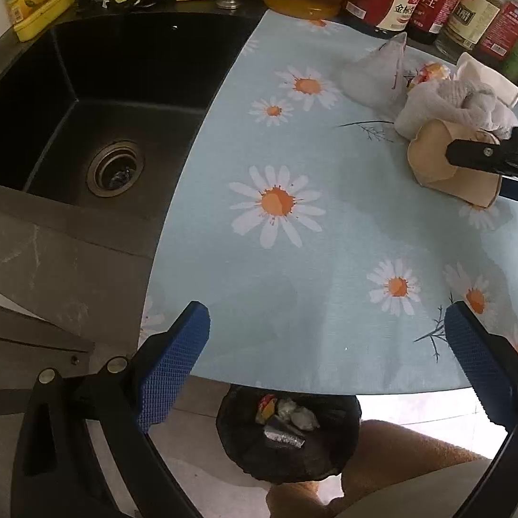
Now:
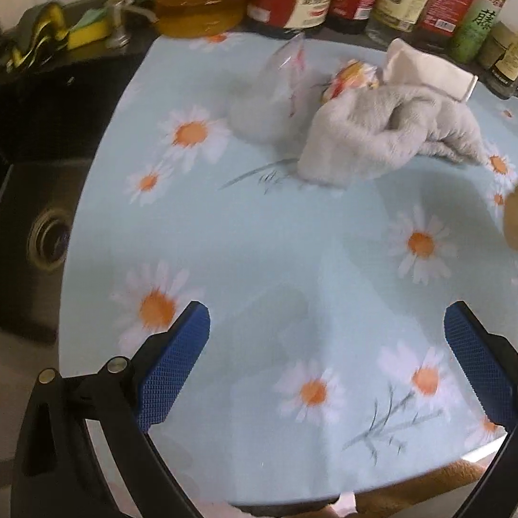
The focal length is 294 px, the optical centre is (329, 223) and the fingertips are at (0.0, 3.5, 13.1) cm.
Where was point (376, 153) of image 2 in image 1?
[456, 120]
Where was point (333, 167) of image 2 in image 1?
[423, 127]
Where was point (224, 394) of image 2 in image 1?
[327, 275]
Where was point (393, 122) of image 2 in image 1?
[464, 104]
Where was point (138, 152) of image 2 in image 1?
[262, 88]
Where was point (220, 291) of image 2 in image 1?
[332, 197]
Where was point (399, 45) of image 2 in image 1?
[467, 57]
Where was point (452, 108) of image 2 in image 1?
[502, 109]
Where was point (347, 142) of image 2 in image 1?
[437, 109]
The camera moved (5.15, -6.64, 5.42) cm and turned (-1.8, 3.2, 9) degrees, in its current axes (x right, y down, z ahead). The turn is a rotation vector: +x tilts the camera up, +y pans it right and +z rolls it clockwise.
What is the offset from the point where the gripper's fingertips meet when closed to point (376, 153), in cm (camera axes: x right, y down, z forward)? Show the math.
Same point in image 1: (456, 120)
Lens distortion: too large to triangulate
Depth by eye ~ 16.3 cm
Right of the camera ~ 2.7 cm
Down from the camera ~ -4.0 cm
Offset = (right, down, depth) - fingertips = (2.7, -4.0, 16.3) - (0.0, 3.5, 13.1) = (2.7, -7.5, 3.2) cm
Between the fingers? no
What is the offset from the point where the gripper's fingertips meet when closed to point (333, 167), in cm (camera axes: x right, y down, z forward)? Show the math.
Same point in image 1: (423, 127)
Lens distortion: too large to triangulate
Depth by eye ~ 18.2 cm
Right of the camera = (x - centre x) * depth / focal length = (333 - 329) * 18.2 / 294 = 0.2 cm
Down from the camera = (y - centre y) * depth / focal length = (167 - 223) * 18.2 / 294 = -3.5 cm
Offset = (right, down, depth) - fingertips = (0.2, -3.5, 18.2) - (0.0, 3.5, 13.1) = (0.2, -7.0, 5.1) cm
Between the fingers? no
